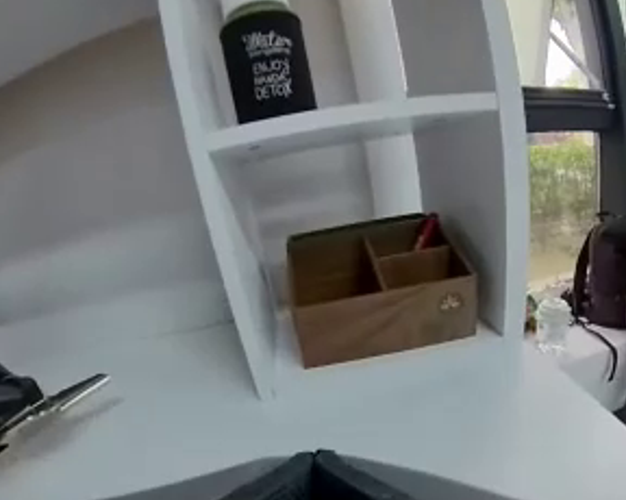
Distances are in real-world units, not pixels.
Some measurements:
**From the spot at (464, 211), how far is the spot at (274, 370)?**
~10.8 inches.

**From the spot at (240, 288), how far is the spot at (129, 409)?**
~8.5 inches.

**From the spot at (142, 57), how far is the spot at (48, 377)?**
~21.9 inches.

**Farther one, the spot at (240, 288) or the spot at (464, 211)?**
The spot at (464, 211).

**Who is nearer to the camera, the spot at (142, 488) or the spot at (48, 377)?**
The spot at (142, 488).

